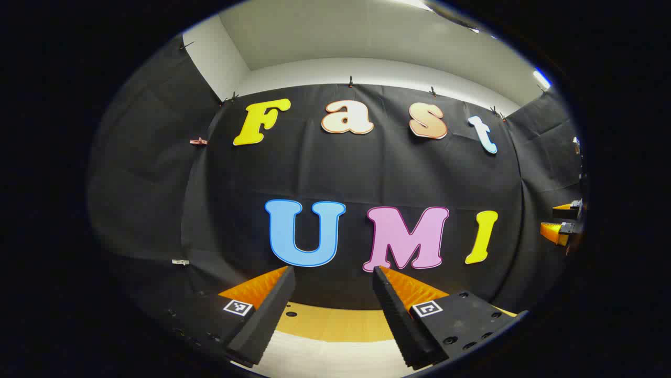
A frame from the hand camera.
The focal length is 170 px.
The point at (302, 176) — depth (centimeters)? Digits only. 70.5
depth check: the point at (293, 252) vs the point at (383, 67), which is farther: point at (383, 67)
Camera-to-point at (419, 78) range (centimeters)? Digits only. 74.3
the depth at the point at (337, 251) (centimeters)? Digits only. 65.8
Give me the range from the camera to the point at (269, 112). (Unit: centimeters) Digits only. 79.8
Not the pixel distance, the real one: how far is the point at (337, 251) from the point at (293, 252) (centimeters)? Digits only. 19.1
